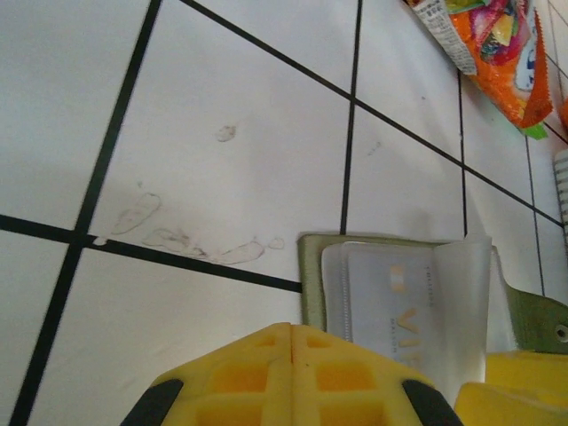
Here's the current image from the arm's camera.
**Which is the closer of the two, the spot at pixel (290, 258) or the spot at pixel (82, 283)? Use a full sentence.**
Comparing the spot at pixel (290, 258) and the spot at pixel (82, 283), the smaller distance from the camera belongs to the spot at pixel (82, 283).

**What distance separates the spot at pixel (27, 310) from the camera? Use a full sentence.**
The z-distance from the camera to the spot at pixel (27, 310) is 9.0 centimetres.

**How far is it from the spot at pixel (82, 283) over to the spot at pixel (163, 256)? Use a full sentence.**
The distance from the spot at pixel (82, 283) to the spot at pixel (163, 256) is 2.4 centimetres.

**Give me the range from the camera to the spot at pixel (163, 256). Use a full sentence.**
From the viewpoint of this photo, the spot at pixel (163, 256) is 11.2 centimetres away.

**Which has the larger depth value, the spot at pixel (80, 238) or the spot at pixel (368, 412)? Use a full sentence.**
Comparing the spot at pixel (368, 412) and the spot at pixel (80, 238), the more distant object is the spot at pixel (80, 238).

**What depth does the camera see the spot at pixel (410, 104) at? Use a full sentence.**
Along the camera's viewing axis, the spot at pixel (410, 104) is 20.8 centimetres out.

**Please give distance of the spot at pixel (368, 412) from the spot at pixel (290, 258). Use a full sentence.**
Between the spot at pixel (368, 412) and the spot at pixel (290, 258), the distance is 8.3 centimetres.

